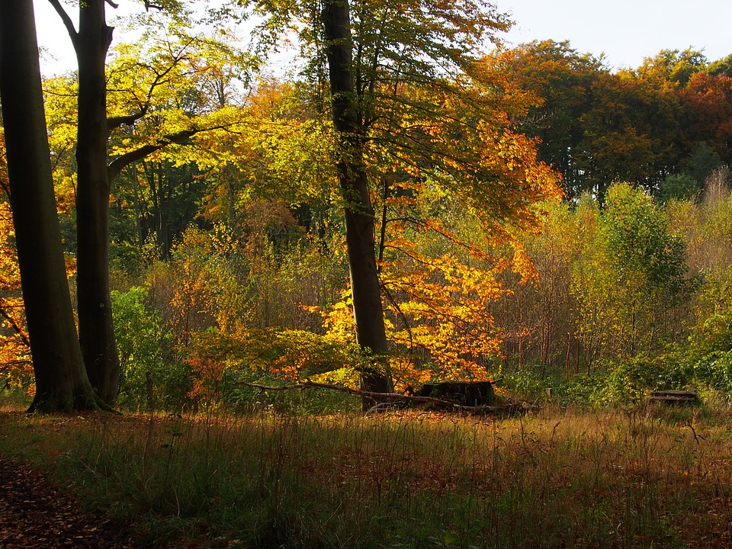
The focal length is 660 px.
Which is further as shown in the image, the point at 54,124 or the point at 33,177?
the point at 54,124

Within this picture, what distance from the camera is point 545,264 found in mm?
21818

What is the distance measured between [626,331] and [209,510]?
17.4 m

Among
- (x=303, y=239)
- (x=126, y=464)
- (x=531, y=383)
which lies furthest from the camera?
(x=303, y=239)

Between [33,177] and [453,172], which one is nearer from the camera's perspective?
[33,177]

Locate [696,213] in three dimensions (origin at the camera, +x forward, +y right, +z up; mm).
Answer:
(32381, 16767, 3116)

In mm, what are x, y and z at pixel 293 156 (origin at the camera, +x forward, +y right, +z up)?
(11484, -1238, 2040)

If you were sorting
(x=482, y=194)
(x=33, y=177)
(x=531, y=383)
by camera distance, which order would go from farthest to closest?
1. (x=531, y=383)
2. (x=482, y=194)
3. (x=33, y=177)

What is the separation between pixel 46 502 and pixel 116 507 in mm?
781

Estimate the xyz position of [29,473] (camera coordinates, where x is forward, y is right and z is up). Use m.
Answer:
(5.90, -2.91, -1.73)

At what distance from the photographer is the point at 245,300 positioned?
21.0m

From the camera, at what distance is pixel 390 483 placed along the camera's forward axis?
4.92 meters

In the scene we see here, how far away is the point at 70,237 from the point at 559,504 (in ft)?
114

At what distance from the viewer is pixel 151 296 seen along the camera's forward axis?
2467cm

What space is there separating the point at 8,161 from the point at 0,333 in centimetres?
1571

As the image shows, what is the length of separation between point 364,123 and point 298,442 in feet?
22.1

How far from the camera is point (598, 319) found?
65.6 ft

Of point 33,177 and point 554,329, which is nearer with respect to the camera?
point 33,177

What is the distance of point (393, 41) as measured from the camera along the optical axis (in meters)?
10.7

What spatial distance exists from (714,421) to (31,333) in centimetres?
1039

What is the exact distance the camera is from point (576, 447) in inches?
266

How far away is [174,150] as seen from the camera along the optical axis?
12.7m

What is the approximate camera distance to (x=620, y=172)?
44.9 metres
